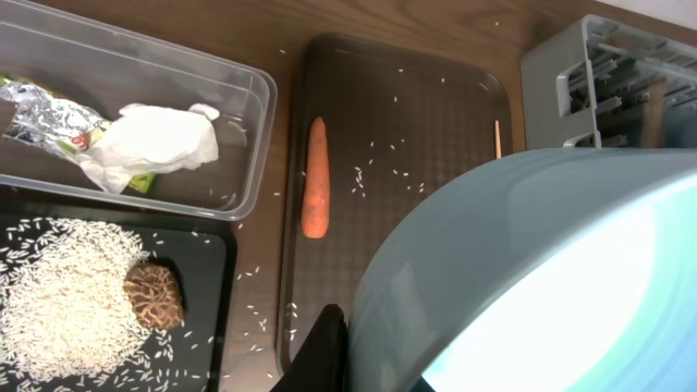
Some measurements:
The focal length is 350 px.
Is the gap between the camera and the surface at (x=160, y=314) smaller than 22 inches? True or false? true
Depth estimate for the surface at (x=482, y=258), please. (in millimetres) 61
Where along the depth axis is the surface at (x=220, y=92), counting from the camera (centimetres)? 34.6
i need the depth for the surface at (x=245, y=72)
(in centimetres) 30.5
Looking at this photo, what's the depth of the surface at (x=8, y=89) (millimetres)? 282
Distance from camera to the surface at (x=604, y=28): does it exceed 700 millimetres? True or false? false
